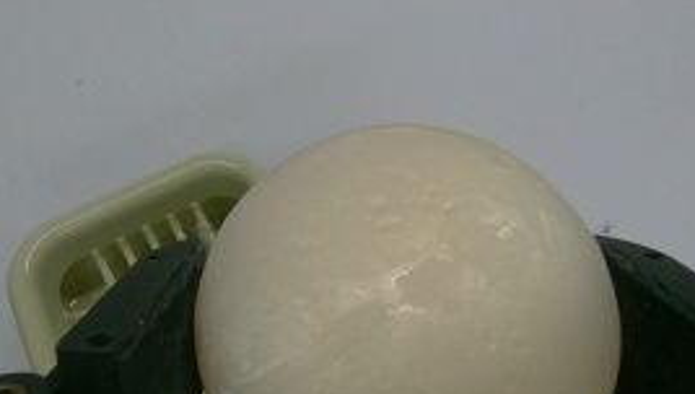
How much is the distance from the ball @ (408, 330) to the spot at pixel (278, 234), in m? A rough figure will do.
0.02 m
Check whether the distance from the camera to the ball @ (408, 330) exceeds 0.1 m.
No
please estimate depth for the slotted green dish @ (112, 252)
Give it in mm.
179 mm
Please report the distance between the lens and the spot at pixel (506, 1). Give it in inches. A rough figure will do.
11 in
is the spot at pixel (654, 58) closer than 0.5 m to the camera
Yes
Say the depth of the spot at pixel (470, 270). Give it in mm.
73 mm
